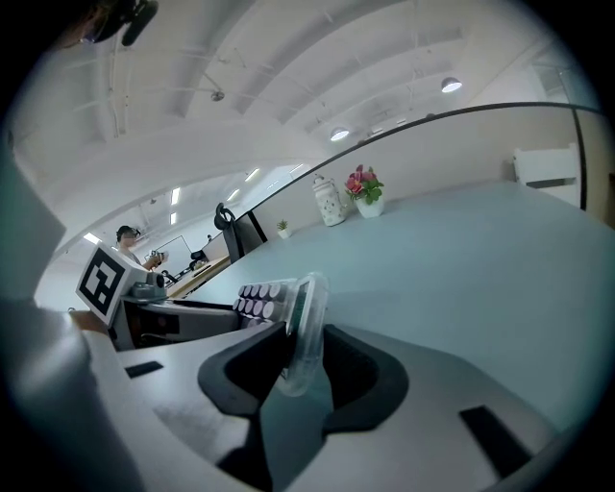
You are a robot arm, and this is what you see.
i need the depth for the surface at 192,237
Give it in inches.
The depth is 167 in.
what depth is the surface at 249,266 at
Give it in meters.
The surface at 249,266 sits about 0.53 m away.
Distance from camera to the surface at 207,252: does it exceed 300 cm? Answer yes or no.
No
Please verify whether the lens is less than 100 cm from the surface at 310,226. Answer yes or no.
Yes
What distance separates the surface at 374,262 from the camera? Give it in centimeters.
The camera is 22 cm from the surface at 374,262.
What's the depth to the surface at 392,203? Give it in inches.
Estimated at 18 in.
